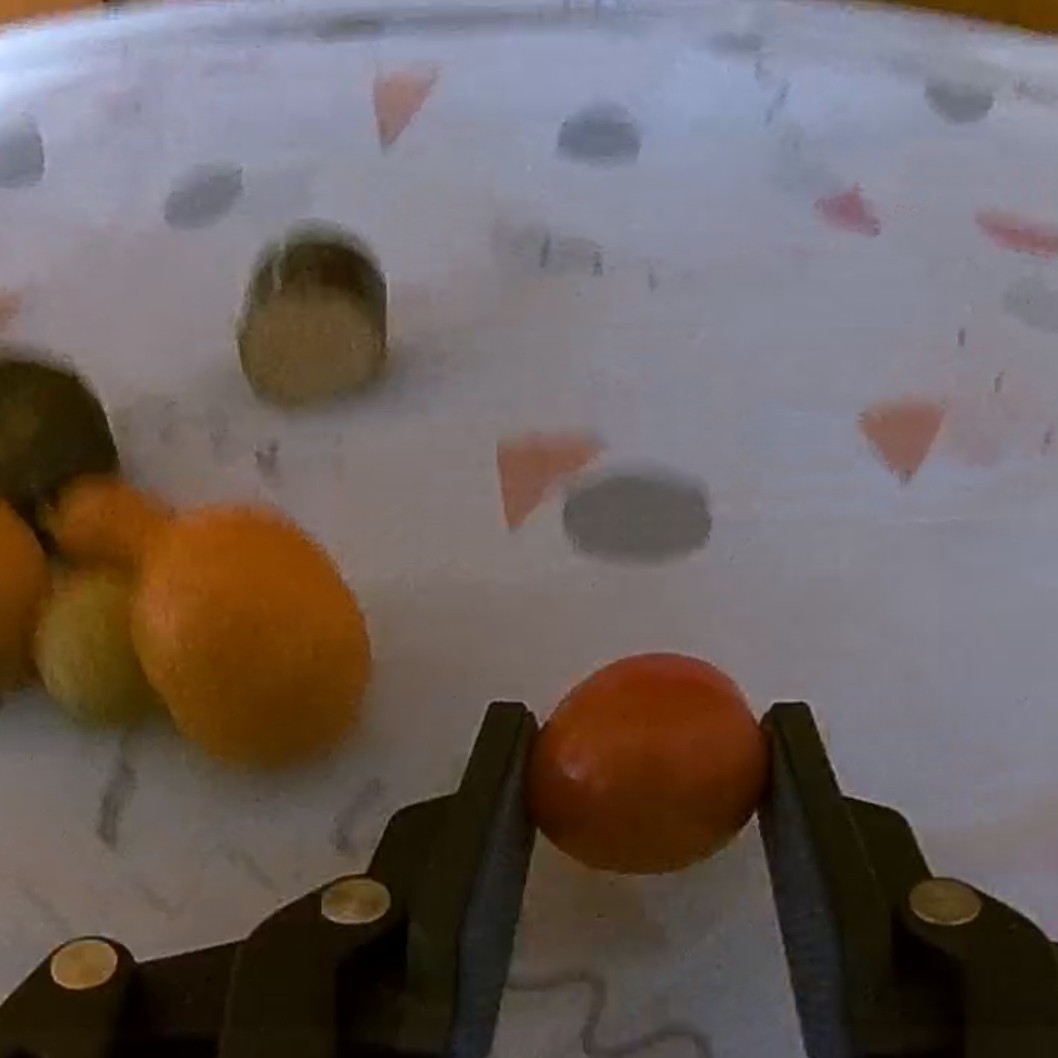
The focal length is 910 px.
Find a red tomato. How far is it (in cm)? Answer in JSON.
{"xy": [645, 771], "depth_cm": 10.2}
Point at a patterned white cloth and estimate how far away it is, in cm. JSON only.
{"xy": [1006, 396], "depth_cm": 22.5}
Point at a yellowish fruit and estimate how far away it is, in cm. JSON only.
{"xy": [85, 657], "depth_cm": 13.0}
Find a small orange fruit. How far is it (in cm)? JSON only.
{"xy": [101, 523], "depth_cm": 15.2}
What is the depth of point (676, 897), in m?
0.13
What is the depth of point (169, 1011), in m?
0.06
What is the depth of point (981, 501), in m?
0.20
